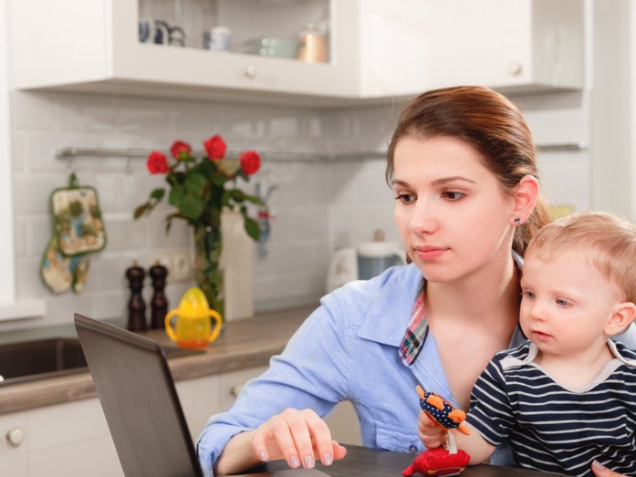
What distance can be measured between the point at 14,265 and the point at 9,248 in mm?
51

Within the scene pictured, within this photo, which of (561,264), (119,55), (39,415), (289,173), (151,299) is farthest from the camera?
(289,173)

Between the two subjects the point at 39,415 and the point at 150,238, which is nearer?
the point at 39,415

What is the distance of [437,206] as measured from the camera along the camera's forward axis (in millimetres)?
1543

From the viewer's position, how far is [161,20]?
281 centimetres

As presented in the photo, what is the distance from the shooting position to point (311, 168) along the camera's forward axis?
12.6ft

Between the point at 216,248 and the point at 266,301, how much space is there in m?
0.59

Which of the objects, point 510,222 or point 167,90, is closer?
point 510,222

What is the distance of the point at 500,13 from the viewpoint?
3.07 m

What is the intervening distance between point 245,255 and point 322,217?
26.3 inches

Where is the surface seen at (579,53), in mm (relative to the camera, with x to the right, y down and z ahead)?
(830, -587, 3262)

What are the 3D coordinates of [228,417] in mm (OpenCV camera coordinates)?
(-140, 281, 1597)

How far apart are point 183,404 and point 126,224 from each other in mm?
848

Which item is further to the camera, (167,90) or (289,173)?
(289,173)

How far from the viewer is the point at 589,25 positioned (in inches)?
131

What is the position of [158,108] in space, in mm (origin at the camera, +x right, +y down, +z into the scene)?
(-510, -417, 3244)

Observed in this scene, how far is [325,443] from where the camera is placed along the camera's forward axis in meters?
1.30

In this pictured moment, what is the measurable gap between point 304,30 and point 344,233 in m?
0.95

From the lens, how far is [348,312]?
175 cm

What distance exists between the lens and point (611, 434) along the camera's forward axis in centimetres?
152

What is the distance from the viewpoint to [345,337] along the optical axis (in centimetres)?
173

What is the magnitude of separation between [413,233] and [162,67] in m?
1.36

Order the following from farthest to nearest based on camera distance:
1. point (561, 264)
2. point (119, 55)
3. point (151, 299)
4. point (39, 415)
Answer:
point (151, 299) > point (119, 55) > point (39, 415) > point (561, 264)
